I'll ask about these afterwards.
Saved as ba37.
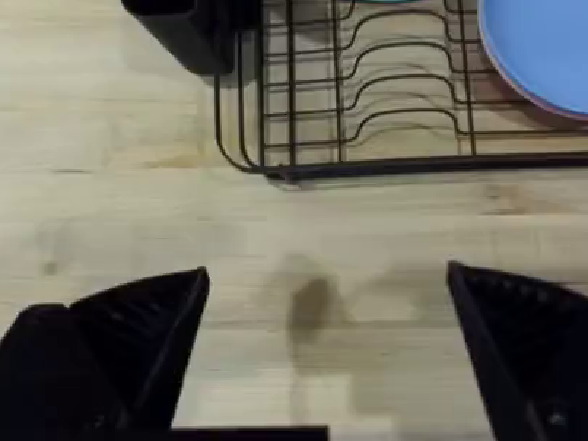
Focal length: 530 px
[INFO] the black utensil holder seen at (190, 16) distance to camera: 35cm
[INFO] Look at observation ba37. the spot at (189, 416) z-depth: 43cm
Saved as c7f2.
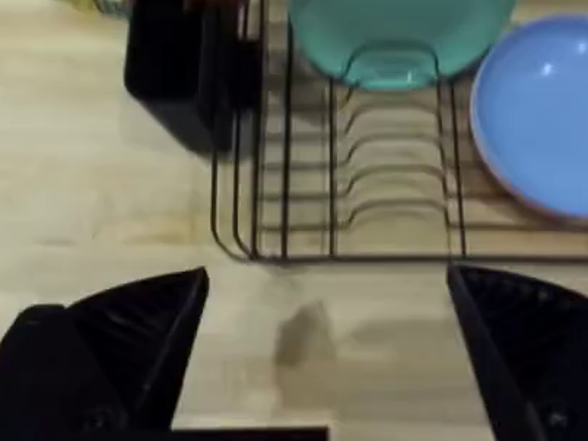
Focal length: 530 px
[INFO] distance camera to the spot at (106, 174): 48cm
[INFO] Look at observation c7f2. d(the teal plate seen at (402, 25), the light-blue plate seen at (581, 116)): 17cm
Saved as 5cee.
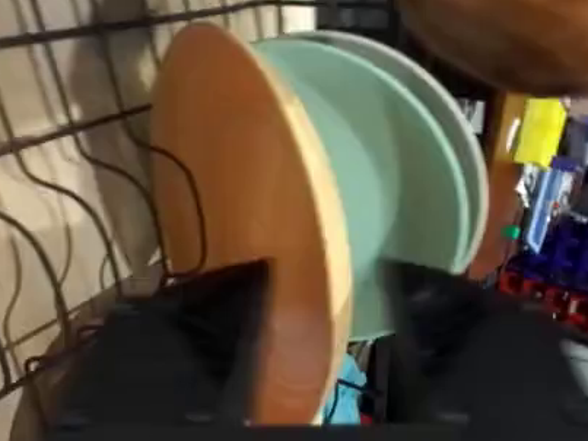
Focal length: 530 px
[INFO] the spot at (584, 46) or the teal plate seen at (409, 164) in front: The spot at (584, 46)
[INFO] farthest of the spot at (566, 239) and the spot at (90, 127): The spot at (566, 239)
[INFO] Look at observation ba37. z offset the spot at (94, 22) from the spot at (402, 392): 8cm
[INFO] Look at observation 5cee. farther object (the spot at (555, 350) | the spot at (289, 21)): The spot at (289, 21)
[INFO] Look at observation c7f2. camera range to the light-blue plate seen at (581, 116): 44cm
